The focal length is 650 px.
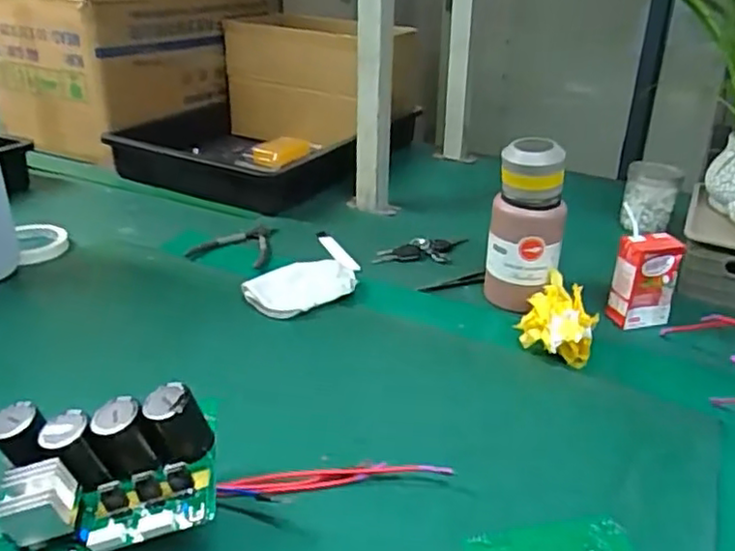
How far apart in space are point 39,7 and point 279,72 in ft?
1.30

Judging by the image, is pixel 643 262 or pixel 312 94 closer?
pixel 643 262

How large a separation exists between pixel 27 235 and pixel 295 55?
0.56 meters

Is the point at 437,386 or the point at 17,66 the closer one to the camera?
the point at 437,386

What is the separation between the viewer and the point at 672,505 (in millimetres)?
526

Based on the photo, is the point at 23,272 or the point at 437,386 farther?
the point at 23,272

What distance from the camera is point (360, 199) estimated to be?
106.8 centimetres

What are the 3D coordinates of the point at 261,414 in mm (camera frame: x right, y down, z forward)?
(-97, 129, 621)

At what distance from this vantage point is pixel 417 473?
54.9cm

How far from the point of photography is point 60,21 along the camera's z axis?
1.05 meters

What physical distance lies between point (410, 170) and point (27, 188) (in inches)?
25.50

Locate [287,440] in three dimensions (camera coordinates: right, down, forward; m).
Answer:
(-0.069, 0.145, 0.588)

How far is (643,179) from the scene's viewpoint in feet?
3.30

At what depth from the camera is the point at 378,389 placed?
2.144 feet

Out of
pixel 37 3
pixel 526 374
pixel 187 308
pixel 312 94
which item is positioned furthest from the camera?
pixel 312 94

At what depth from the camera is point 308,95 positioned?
1.23 meters

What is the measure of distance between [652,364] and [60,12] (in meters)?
1.00

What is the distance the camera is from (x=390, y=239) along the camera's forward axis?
0.95 m

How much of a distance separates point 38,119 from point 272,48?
0.43m

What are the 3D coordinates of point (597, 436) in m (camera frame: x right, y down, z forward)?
(0.214, 0.150, 0.596)

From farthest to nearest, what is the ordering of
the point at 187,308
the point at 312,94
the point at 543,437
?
the point at 312,94
the point at 187,308
the point at 543,437

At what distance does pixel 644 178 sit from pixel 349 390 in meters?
0.64

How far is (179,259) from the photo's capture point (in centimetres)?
87.1
